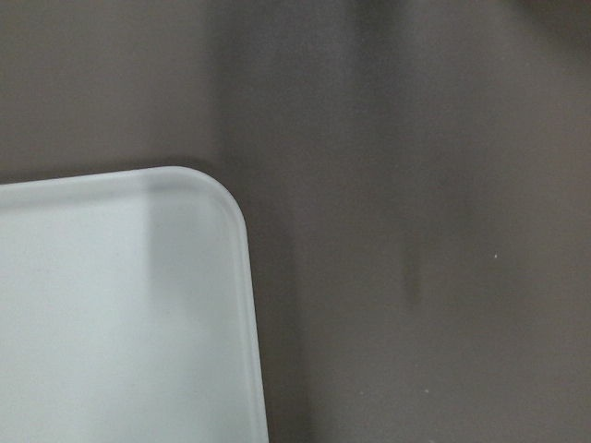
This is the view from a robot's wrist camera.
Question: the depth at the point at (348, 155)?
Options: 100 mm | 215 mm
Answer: 215 mm

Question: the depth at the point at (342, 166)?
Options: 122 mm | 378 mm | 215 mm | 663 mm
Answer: 215 mm

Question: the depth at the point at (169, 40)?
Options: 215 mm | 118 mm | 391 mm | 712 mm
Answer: 215 mm

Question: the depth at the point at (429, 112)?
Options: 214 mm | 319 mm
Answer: 214 mm

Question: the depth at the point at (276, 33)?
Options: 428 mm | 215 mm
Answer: 215 mm

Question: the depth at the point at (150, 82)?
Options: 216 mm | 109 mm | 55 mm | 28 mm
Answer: 216 mm

